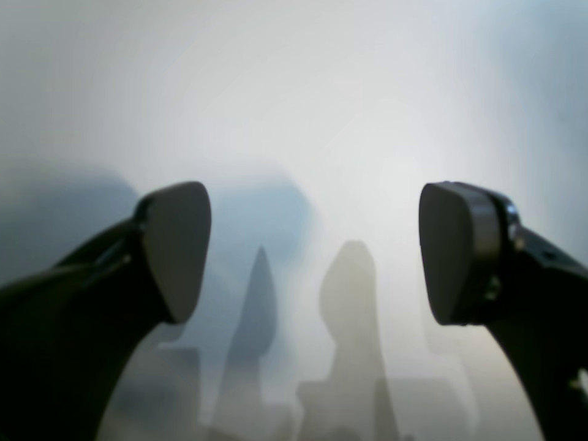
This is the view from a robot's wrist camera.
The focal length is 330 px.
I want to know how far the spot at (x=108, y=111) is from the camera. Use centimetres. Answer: The depth of the spot at (x=108, y=111) is 19.3 centimetres.
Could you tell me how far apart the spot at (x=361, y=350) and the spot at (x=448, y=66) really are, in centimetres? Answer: The real-world distance between the spot at (x=361, y=350) and the spot at (x=448, y=66) is approximately 15.6 centimetres.
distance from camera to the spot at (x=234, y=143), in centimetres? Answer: The camera's distance to the spot at (x=234, y=143) comes out to 18.1 centimetres.
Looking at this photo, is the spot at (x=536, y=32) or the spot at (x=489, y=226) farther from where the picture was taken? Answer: Ranking the spot at (x=536, y=32) and the spot at (x=489, y=226) by depth, the farther comes out as the spot at (x=536, y=32).
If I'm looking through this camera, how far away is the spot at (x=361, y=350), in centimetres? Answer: In camera coordinates, the spot at (x=361, y=350) has a depth of 15.8 centimetres.
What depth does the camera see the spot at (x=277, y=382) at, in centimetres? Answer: The range from the camera to the spot at (x=277, y=382) is 16.0 centimetres.
